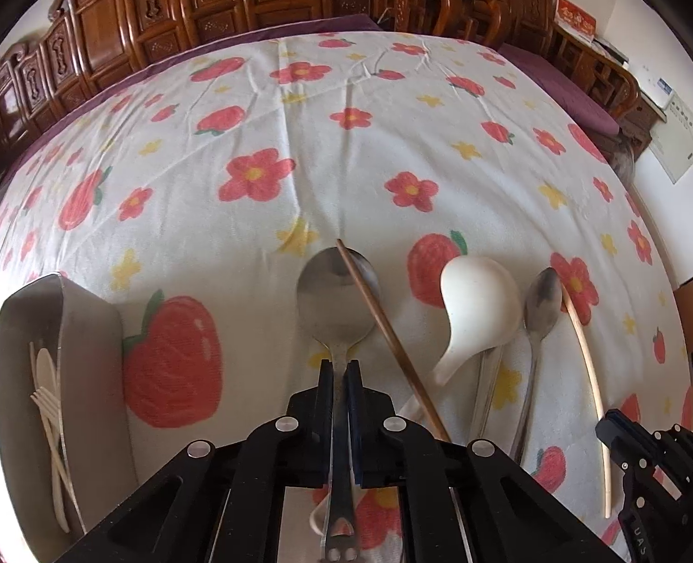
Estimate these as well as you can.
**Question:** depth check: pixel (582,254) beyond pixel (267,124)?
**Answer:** no

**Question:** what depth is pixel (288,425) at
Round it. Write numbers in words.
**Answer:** seven centimetres

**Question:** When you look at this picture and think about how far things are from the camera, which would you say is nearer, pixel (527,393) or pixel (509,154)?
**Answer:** pixel (527,393)

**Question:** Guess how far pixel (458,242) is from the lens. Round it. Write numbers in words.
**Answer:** sixteen centimetres

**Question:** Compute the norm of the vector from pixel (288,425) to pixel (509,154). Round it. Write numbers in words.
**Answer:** twenty-six centimetres

